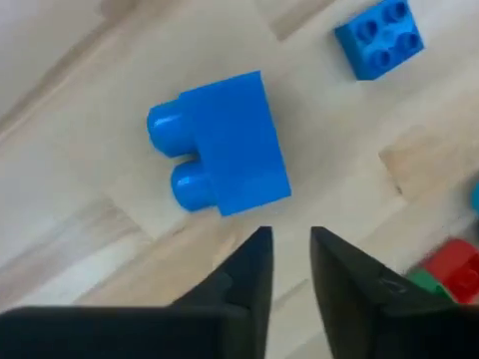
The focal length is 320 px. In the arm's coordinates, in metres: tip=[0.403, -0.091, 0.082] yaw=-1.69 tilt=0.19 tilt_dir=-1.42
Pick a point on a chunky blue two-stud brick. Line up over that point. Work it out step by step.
Chunky blue two-stud brick: at (223, 158)
Where the gripper would land: (265, 190)
Gap right in the picture ≈ -0.020 m
Gap up in the picture ≈ 0.017 m
Picture right, in the arm's axes = (cos(yaw), sin(yaw)) = (cos(-1.69), sin(-1.69)) = (-0.119, -0.993)
Picture up, in the arm's axes = (-sin(yaw), cos(yaw)) = (0.993, -0.119)
Move = gap right * picture right + gap up * picture up = -0.020 * (-0.119, -0.993) + 0.017 * (0.993, -0.119) = (0.019, 0.018) m
Goal = tip + move = (0.403, -0.091) + (0.019, 0.018) = (0.422, -0.073) m
Length of the move = sqrt(0.019^2 + 0.018^2) = 0.026 m
Lined up before the move (within 0.02 m)? 0.026 >= 0.02, so no
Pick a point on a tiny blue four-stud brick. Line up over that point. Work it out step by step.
Tiny blue four-stud brick: at (378, 37)
Where the gripper would land: (265, 190)
Gap right in the picture ≈ 0.059 m
Gap up in the picture ≈ 0.072 m
Picture right, in the arm's axes = (cos(yaw), sin(yaw)) = (cos(-1.69), sin(-1.69)) = (-0.119, -0.993)
Picture up, in the arm's axes = (-sin(yaw), cos(yaw)) = (0.993, -0.119)
Move = gap right * picture right + gap up * picture up = 0.059 * (-0.119, -0.993) + 0.072 * (0.993, -0.119) = (0.064, -0.067) m
Goal = tip + move = (0.403, -0.091) + (0.064, -0.067) = (0.467, -0.158) m
Length of the move = sqrt(0.064^2 + (-0.067)^2) = 0.093 m
Lined up before the move (within 0.02 m)? 0.093 >= 0.02, so no
